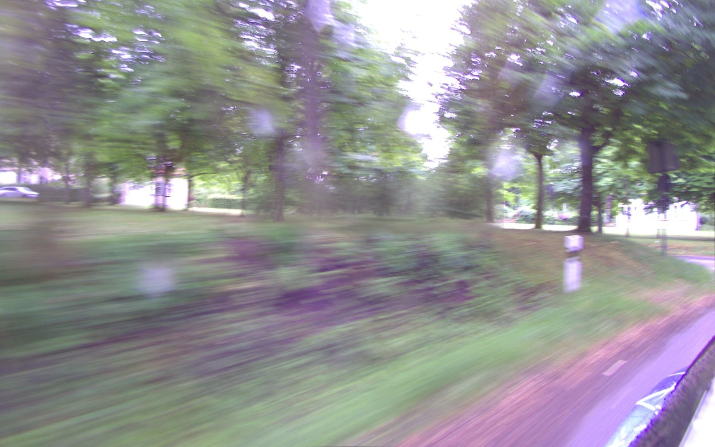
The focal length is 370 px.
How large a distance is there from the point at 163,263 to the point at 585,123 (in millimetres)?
13790

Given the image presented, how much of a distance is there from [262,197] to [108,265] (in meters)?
1.89

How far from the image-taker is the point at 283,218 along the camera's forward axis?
6.65 meters

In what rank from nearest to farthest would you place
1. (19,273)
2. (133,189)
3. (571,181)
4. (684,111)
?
(19,273) → (684,111) → (571,181) → (133,189)

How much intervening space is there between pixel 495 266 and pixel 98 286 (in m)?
6.21

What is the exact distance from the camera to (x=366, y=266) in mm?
6151

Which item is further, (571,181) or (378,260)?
(571,181)

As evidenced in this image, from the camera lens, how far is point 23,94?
12.1ft

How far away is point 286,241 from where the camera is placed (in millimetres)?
5680

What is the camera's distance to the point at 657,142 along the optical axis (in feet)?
38.1

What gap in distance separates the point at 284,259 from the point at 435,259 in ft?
10.1

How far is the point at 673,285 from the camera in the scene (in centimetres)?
811

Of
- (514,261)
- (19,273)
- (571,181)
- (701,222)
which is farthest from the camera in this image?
(701,222)

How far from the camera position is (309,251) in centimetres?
600

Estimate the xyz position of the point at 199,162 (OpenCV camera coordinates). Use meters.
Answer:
(-11.13, -3.95, 26.89)

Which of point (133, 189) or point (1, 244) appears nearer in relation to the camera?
point (1, 244)

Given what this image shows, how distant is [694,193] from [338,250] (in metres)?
34.0

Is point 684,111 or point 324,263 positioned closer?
point 324,263

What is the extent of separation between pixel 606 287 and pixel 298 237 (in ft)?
19.0

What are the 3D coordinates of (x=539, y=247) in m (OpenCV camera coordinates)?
(4.71, 0.68, 9.33)

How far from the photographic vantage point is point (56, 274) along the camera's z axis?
3.68 metres

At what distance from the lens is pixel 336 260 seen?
602 cm

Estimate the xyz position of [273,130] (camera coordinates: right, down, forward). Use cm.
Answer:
(-100, -107, 466)
